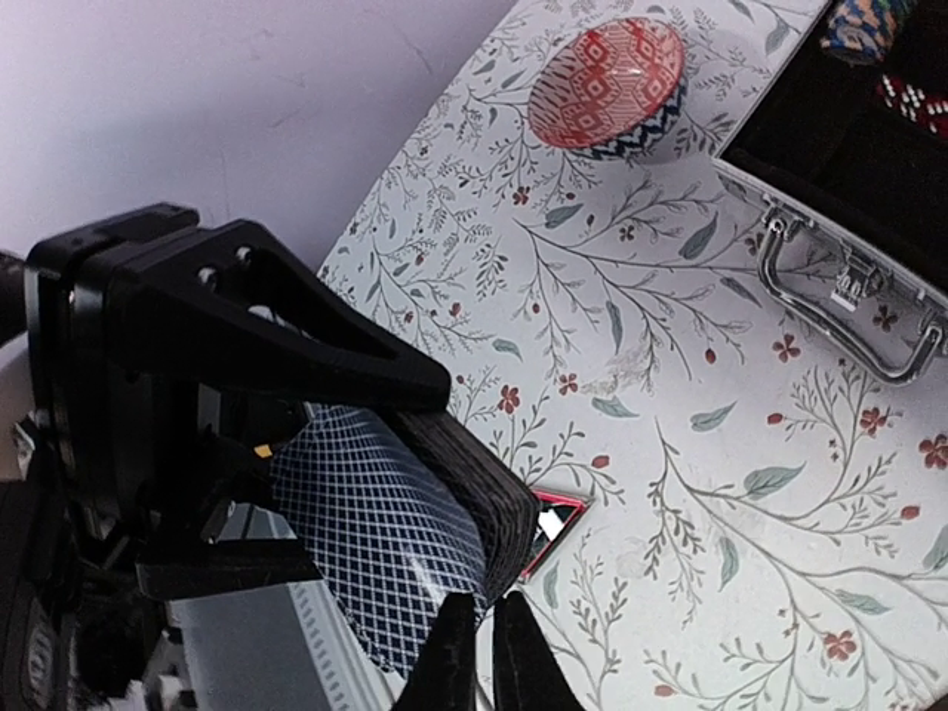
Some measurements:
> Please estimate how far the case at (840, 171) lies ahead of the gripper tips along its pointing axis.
16.1 centimeters
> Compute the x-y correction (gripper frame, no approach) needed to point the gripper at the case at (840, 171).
18.8 centimeters to the right and 8.6 centimeters up
